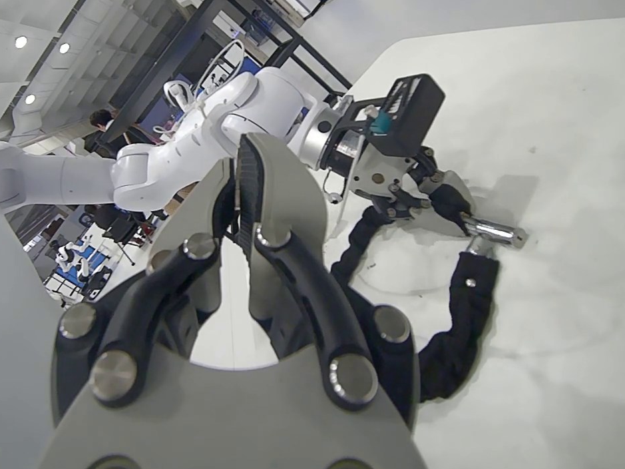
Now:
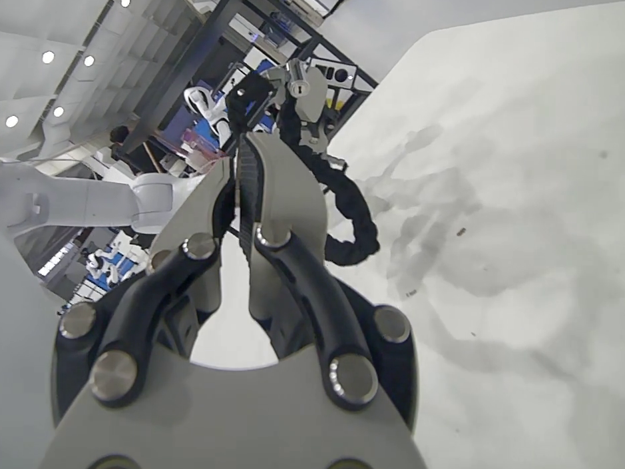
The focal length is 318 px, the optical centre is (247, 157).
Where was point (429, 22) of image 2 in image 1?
[404, 30]
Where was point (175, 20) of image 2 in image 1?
[155, 11]
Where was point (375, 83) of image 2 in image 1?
[349, 85]
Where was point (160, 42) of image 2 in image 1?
[139, 33]
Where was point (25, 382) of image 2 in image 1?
[19, 347]
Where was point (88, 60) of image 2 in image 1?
[64, 48]
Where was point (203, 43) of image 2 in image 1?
[186, 38]
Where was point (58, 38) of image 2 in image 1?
[32, 23]
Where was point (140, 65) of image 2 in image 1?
[118, 55]
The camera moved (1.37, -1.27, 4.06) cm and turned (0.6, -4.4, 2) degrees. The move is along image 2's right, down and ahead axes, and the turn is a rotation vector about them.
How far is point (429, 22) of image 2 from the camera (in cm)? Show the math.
In image 1: (404, 30)
Lens distortion: too large to triangulate
Estimated depth ≈ 255.6 cm
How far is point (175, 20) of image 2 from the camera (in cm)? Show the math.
In image 1: (155, 11)
Lens distortion: small
Without the rotation = (155, 11) rotated by (-0.6, 4.4, -2) degrees = (176, 21)
Disparity in x = 176 − 175 = 1 px, too small to triangulate
Estimated depth ≈ 729.4 cm
